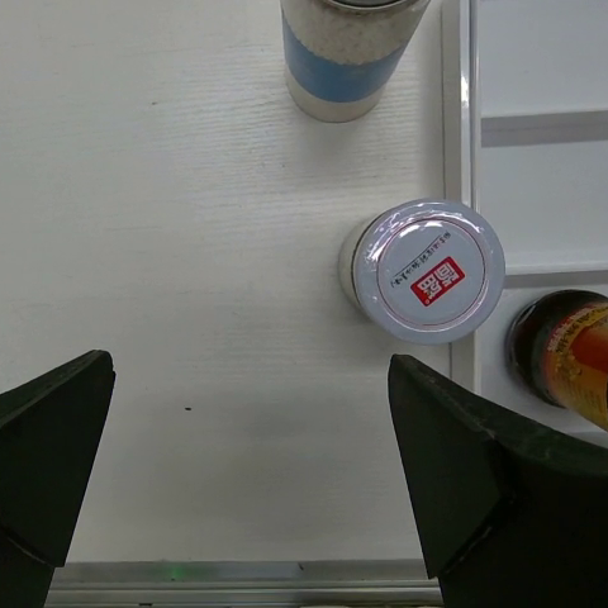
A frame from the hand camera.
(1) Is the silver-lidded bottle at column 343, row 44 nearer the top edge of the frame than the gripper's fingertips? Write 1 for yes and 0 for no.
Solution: 1
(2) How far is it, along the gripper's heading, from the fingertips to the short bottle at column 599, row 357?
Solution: 1.3 inches
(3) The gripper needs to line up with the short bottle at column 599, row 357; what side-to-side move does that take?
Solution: Right by 5.7 inches
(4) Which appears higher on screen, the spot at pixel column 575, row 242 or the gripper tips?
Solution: The spot at pixel column 575, row 242
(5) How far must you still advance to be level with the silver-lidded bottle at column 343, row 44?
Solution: 4.3 inches
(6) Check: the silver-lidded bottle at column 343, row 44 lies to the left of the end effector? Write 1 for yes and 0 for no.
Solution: 0
